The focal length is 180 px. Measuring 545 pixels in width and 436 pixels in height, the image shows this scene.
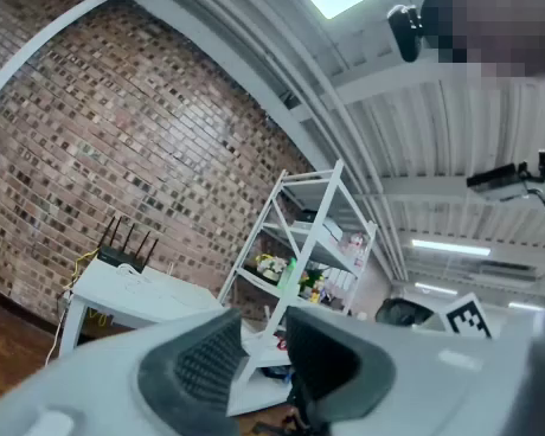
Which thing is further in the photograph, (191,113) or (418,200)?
(418,200)

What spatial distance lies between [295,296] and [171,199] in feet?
3.475

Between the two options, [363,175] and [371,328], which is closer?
[371,328]

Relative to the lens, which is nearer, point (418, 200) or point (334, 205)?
point (334, 205)

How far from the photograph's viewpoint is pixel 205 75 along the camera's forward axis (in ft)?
3.590

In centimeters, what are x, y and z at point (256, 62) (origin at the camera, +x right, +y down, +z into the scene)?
(-13.1, -160.8, 149.2)

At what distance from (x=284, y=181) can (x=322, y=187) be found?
38.9 cm

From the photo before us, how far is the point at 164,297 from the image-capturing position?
716mm

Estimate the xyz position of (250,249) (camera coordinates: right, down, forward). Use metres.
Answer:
(-0.183, 0.267, 1.483)

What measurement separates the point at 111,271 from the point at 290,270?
3.299 feet

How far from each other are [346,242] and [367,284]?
9.461 ft

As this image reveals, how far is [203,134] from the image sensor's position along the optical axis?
1.151m

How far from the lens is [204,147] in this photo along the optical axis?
1168 mm

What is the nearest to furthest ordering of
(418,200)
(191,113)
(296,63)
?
1. (191,113)
2. (296,63)
3. (418,200)

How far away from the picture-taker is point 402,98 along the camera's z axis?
4.257 ft

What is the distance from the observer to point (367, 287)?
368.2 cm

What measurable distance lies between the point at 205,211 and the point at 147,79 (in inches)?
40.22

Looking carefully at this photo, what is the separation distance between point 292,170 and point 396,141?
1296 mm

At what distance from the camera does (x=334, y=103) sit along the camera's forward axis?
1.317m

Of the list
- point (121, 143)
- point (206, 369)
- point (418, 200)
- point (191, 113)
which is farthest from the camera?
point (418, 200)

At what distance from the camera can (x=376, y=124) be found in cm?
168.8

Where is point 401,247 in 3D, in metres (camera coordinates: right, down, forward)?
(2.688, 0.591, 3.318)

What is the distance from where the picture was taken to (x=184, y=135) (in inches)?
42.04
